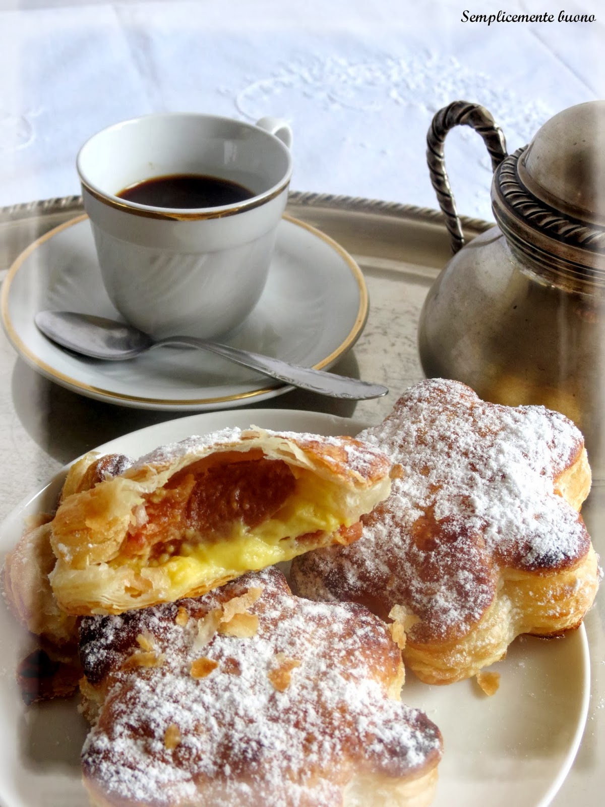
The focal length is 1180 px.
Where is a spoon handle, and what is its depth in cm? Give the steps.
Position in the image: (287, 370)
Edges: (160, 340), (385, 393)
Size in the image = √((385 - 160)² + (393 - 340)²) = 231 px
Real size ≈ 6.8 cm
Depth = focal length × real size / size in the image = 1180 × 6.8 / 231 = 34.7 cm
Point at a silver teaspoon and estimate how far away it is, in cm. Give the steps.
Position in the image: (138, 342)
Edges: (34, 318), (387, 391)
Size in the image = √((387 - 34)² + (391 - 318)²) = 360 px
Real size ≈ 10.9 cm
Depth = focal length × real size / size in the image = 1180 × 10.9 / 360 = 35.7 cm
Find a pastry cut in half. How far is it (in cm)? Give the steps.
Position in the image: (209, 516)
Edges: (50, 575), (389, 461)
Size in the image = √((389 - 50)² + (575 - 461)²) = 358 px
Real size ≈ 8.4 cm
Depth = focal length × real size / size in the image = 1180 × 8.4 / 358 = 27.7 cm
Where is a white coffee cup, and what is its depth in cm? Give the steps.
Position in the image: (186, 240)
Edges: (172, 334), (199, 115)
Size in the image = √((199 - 172)² + (334 - 115)²) = 221 px
Real size ≈ 6.8 cm
Depth = focal length × real size / size in the image = 1180 × 6.8 / 221 = 36.3 cm
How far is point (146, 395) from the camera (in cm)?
33.6
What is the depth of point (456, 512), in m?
0.286
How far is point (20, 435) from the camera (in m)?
0.345
